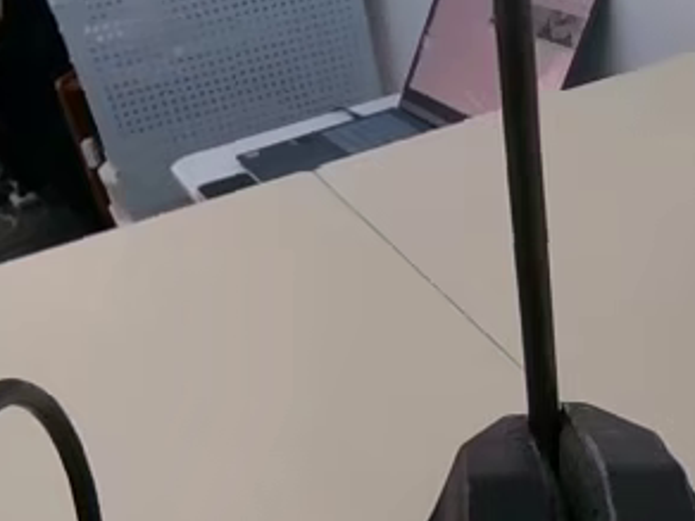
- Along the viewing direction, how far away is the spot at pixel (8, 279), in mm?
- That's 687 mm.
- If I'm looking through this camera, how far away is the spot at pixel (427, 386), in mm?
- Looks like 477 mm.
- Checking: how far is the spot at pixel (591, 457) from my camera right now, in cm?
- That's 7.8 cm.
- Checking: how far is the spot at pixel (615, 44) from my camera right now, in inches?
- 38.0 in, roughly.
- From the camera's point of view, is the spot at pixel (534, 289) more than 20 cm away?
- No
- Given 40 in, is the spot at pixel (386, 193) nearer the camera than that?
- Yes
